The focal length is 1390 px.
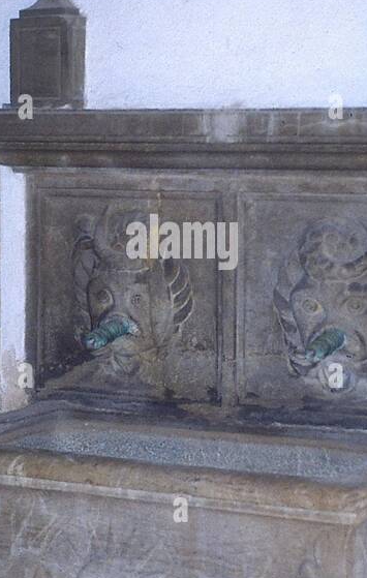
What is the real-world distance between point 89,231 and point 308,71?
0.70 metres

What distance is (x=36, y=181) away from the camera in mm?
3650

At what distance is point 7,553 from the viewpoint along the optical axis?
3.01 metres

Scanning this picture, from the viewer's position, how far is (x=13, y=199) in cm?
370

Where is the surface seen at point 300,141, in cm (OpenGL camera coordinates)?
(27, 34, -320)

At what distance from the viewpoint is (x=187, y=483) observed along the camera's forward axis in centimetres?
276

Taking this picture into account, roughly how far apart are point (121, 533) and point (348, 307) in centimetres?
81

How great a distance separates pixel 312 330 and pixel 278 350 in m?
0.11

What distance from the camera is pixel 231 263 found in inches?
135

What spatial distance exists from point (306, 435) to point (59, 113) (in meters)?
0.99

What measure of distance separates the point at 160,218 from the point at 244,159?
29 centimetres

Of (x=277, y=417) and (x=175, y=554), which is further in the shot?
(x=277, y=417)

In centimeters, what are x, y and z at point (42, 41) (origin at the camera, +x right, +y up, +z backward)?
(-36, 64, -357)

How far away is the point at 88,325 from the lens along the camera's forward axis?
3.62 m

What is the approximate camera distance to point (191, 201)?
3465 millimetres

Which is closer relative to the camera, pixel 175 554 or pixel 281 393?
pixel 175 554

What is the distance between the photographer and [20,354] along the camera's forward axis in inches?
147

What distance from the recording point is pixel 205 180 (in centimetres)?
344

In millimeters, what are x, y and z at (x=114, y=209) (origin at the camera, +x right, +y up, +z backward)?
(-177, 204, -3559)

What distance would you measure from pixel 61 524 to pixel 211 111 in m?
1.03
